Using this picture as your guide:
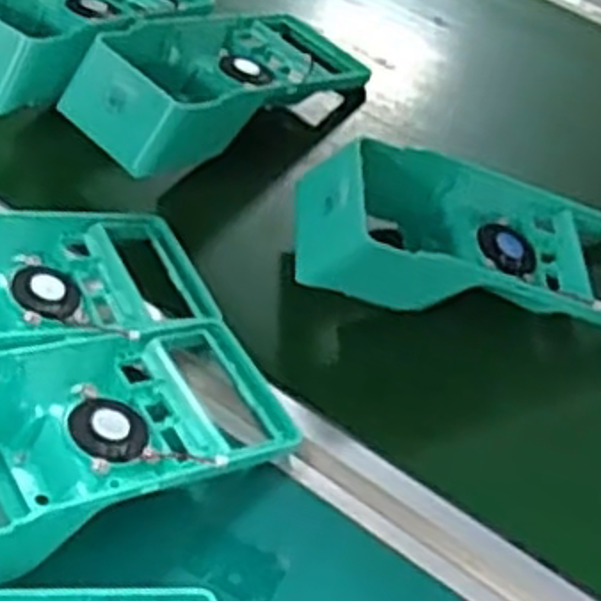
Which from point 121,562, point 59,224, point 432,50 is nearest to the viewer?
point 121,562

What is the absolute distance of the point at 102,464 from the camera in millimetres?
434

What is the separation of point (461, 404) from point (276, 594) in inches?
5.65

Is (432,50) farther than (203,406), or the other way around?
(432,50)

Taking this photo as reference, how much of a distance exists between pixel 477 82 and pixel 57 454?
0.395m

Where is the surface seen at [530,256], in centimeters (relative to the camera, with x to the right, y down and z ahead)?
(12.1, -2.3, 56.2)

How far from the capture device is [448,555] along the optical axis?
0.460 meters

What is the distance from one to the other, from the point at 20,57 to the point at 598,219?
1.098 ft

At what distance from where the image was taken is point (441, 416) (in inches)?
20.30

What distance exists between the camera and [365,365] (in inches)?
20.68

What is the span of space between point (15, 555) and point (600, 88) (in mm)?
499

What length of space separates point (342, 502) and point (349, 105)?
290 millimetres

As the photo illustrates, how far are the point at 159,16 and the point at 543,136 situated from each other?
0.827 feet

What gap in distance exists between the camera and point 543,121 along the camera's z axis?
0.683 metres

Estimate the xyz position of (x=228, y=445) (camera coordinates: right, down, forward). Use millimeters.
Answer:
(-31, 62, 457)

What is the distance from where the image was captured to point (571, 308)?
0.536 m

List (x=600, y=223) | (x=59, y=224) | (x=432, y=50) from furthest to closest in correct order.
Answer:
(x=432, y=50), (x=600, y=223), (x=59, y=224)

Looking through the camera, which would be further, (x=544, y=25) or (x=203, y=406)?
(x=544, y=25)

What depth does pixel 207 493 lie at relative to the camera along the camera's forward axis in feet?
1.493

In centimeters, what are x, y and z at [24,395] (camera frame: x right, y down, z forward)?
(-11.9, 4.1, 45.4)

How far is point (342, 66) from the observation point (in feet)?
2.174

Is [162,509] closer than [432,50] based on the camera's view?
Yes

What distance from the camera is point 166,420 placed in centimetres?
45.8
